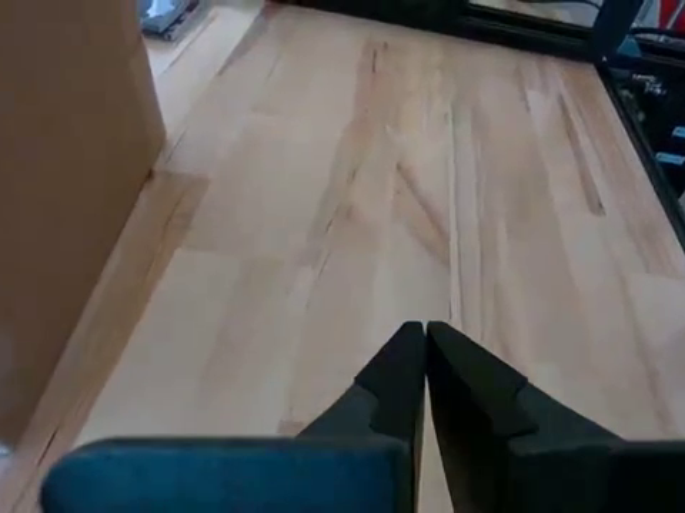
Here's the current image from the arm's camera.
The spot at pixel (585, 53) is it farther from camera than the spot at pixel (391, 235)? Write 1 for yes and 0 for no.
1
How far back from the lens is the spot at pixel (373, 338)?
27.9 centimeters
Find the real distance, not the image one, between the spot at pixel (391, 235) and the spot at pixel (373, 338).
9.0 centimeters
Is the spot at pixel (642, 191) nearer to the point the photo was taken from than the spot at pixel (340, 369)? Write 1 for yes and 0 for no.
0
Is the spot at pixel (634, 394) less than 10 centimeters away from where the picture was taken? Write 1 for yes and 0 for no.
0
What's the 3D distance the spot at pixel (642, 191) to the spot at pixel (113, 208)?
44.0 centimeters
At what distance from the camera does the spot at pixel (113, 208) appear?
30.0 centimeters
